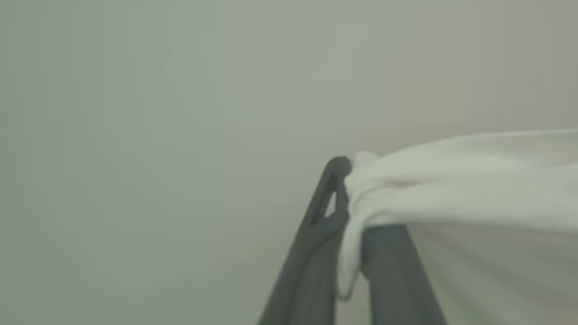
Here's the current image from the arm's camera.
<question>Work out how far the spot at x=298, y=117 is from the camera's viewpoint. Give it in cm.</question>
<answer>30.6 centimetres</answer>
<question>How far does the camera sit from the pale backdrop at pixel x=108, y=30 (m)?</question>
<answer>0.313 metres</answer>
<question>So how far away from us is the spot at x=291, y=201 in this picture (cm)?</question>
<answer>31.8 centimetres</answer>
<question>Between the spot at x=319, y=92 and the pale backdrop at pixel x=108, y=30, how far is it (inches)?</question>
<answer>6.6 inches</answer>
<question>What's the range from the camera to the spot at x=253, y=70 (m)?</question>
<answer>0.302 metres</answer>
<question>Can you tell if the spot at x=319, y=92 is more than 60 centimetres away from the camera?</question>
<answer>no</answer>
